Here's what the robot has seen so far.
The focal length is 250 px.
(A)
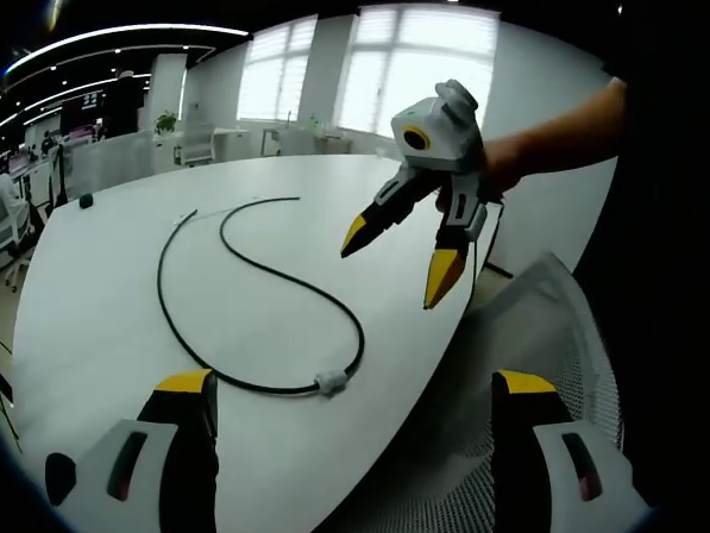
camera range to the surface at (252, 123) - 365.4 cm.
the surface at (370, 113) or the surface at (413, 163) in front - The surface at (413, 163).
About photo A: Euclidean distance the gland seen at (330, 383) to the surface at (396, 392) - 7.6 cm.
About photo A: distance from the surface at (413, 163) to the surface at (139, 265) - 46.0 cm.
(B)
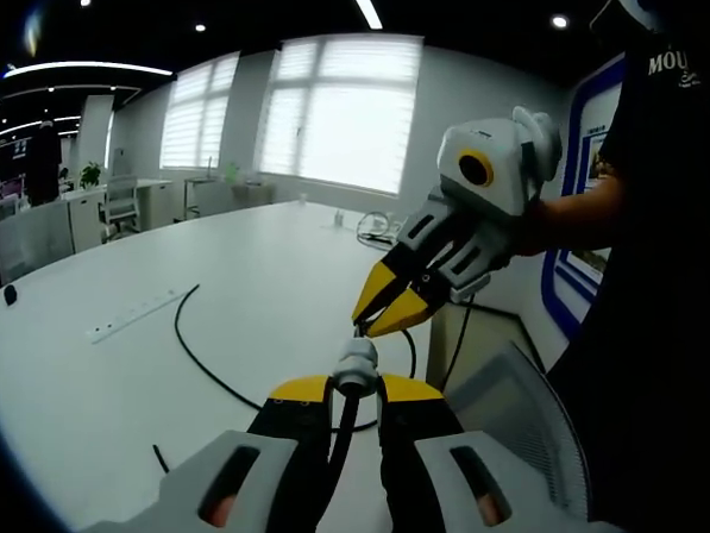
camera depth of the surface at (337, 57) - 203.7 cm.
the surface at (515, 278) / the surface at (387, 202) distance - 150.6 cm.
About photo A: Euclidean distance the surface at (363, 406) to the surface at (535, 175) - 240.5 cm.
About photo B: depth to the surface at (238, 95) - 248.0 cm.
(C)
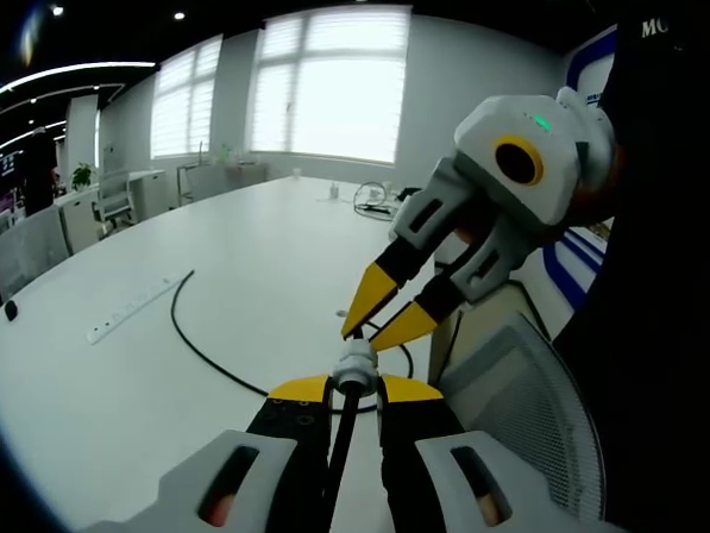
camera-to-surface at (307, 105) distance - 218.8 cm.
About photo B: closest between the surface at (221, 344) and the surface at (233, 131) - The surface at (221, 344).
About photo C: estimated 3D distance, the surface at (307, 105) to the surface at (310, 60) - 54.7 cm.
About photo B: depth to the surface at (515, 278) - 214.5 cm.
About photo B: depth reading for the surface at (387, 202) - 234.4 cm.
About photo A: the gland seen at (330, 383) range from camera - 23.4 cm.
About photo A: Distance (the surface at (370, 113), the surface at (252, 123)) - 242.3 cm.
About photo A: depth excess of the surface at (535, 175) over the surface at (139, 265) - 140.2 cm.
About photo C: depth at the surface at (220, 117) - 245.7 cm.
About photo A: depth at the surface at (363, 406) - 23.1 cm.
